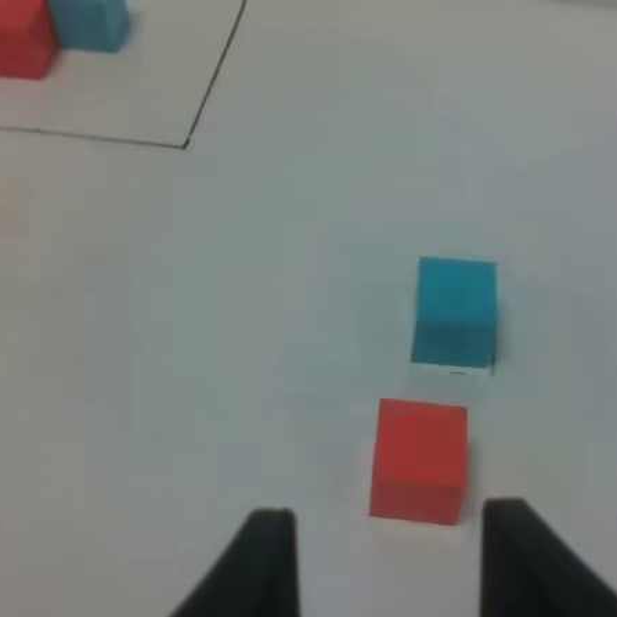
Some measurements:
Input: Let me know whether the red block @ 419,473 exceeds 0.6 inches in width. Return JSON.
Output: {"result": true}
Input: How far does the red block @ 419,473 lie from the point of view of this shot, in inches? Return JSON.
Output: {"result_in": 13.5}
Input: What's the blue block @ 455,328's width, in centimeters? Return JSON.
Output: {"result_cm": 3.8}
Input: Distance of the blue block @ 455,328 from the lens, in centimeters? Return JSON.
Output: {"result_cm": 40.1}
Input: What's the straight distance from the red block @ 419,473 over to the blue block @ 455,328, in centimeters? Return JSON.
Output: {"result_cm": 8.7}
